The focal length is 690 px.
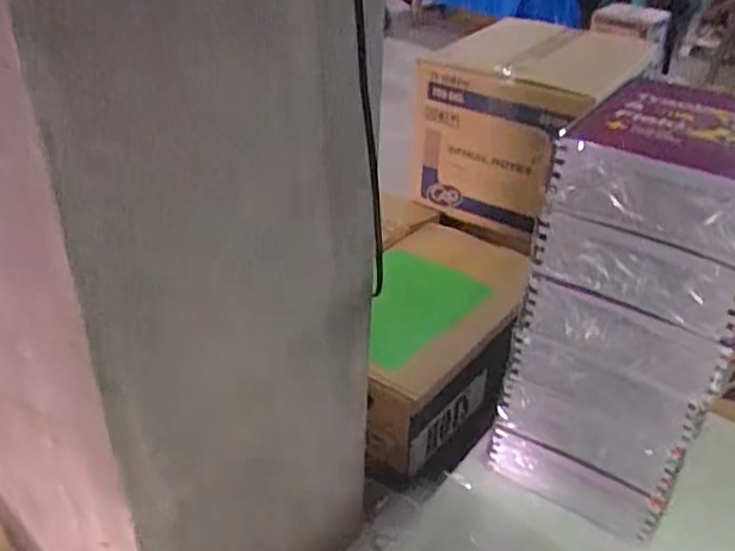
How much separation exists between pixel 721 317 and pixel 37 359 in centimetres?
45.3

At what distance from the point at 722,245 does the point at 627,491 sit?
23.9 centimetres

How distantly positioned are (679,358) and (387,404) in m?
0.460

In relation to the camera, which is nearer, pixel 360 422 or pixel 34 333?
pixel 34 333

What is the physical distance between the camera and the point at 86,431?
1.468 feet

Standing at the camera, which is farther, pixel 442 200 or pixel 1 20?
pixel 442 200

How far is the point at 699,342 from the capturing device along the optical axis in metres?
0.476

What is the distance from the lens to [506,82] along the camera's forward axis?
1181 millimetres

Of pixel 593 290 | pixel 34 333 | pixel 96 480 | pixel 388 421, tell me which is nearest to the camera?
pixel 34 333

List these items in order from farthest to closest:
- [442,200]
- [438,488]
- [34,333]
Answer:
[442,200] > [438,488] > [34,333]

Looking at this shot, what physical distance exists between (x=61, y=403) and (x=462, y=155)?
874 mm

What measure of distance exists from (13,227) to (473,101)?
3.039 ft

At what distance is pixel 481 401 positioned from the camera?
1002 mm

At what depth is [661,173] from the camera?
0.456 metres

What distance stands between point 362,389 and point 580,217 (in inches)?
10.29

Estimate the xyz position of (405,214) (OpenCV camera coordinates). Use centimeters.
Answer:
(7.0, -11.2, 125.4)

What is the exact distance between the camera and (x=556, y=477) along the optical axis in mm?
615

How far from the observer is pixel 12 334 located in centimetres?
45.3

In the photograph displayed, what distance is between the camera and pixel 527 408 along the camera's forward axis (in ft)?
1.972

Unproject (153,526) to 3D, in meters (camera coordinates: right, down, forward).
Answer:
(-0.152, 0.179, 0.500)

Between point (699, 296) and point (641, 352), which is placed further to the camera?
point (641, 352)

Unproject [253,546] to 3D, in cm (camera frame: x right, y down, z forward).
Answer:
(-10.1, 24.2, 61.9)

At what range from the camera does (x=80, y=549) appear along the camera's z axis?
0.576 meters
